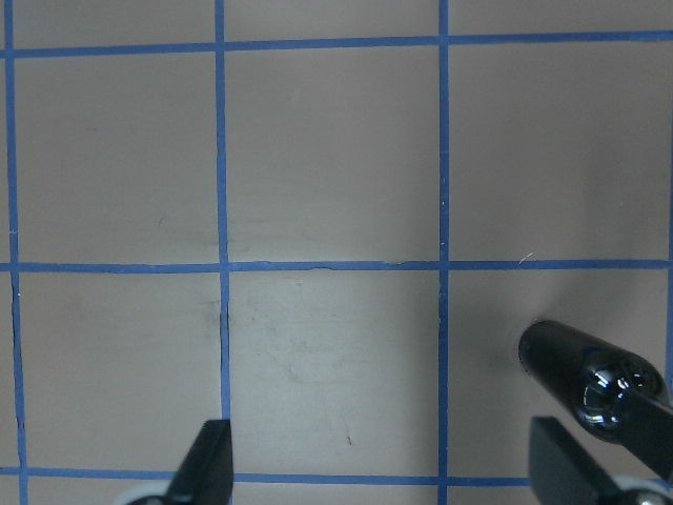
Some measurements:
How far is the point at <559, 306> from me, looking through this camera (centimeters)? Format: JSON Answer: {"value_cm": 52.1}
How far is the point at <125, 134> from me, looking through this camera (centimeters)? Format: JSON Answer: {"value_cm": 53.6}
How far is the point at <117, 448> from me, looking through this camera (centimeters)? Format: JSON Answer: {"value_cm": 55.3}
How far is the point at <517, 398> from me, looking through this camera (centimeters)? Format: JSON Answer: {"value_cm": 52.7}
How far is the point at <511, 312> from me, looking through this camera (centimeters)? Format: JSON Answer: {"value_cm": 52.4}
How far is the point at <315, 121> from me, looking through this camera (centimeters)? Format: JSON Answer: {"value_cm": 52.5}
